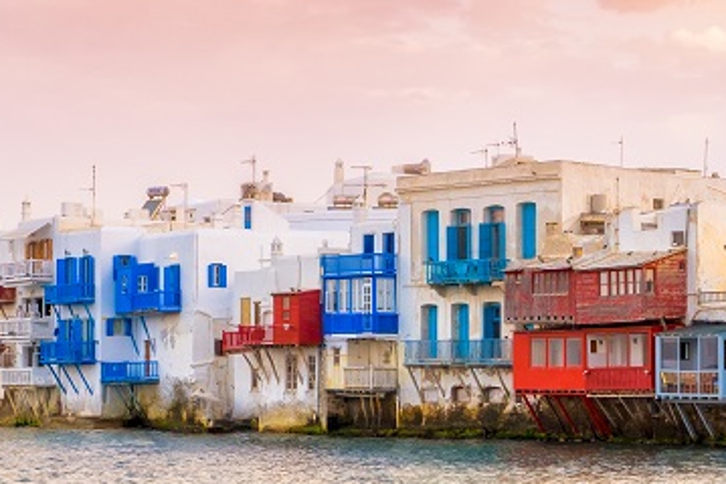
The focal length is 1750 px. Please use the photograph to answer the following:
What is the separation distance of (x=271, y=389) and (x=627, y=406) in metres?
19.2

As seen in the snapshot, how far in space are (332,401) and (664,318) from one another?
58.0 feet

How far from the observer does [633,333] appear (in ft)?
186

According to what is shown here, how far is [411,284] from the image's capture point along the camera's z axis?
67.3 m

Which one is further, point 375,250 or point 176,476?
point 375,250

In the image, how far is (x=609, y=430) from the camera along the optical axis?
57923 mm

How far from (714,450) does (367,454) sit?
34.8ft

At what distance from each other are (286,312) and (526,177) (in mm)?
11818

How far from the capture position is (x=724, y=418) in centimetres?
5425

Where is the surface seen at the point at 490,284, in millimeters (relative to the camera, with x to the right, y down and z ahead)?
(4677, 1559, 64202)

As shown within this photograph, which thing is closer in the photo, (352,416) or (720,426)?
(720,426)

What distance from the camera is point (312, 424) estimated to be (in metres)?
69.1

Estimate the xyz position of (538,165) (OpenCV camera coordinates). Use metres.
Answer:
(6.44, -2.81, 64.14)

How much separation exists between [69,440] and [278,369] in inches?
357

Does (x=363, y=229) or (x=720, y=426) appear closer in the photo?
(x=720, y=426)

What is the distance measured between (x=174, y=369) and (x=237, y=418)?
4.59 m

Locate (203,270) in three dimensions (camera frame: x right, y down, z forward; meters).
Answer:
(-6.86, 1.23, 75.59)

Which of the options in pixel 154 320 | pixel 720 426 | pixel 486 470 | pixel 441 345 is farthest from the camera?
pixel 154 320

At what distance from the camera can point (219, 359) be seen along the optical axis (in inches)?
2934

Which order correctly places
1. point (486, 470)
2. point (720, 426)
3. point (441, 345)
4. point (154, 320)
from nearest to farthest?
point (486, 470) → point (720, 426) → point (441, 345) → point (154, 320)

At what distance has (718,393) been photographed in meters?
54.0

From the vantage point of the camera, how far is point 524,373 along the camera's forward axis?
196ft

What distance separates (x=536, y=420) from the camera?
60.4 meters
